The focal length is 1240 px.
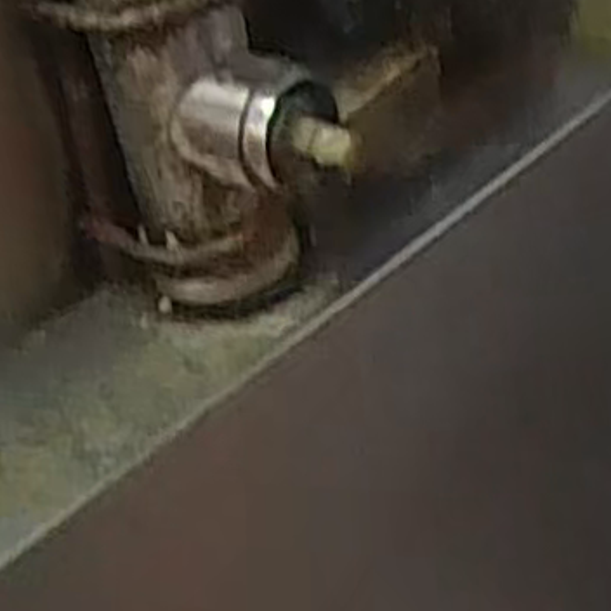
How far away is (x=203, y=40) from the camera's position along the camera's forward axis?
0.361 m

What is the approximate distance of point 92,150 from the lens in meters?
0.397

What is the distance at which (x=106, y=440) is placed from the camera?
36.7 centimetres

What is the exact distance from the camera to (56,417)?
37.7cm

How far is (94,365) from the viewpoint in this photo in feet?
1.291

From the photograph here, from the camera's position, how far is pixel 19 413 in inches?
15.00

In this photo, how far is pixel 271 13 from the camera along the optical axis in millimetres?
412

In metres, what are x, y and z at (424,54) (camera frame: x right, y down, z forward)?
(0.041, -0.085, 0.432)

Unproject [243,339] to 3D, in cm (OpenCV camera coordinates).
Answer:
(-1.9, 1.1, 39.7)

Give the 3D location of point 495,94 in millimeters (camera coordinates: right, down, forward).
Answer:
(72, -79, 472)

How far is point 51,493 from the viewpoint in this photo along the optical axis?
35.4 cm

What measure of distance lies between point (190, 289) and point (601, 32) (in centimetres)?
23.3

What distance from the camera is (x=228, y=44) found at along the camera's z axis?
36.3 centimetres
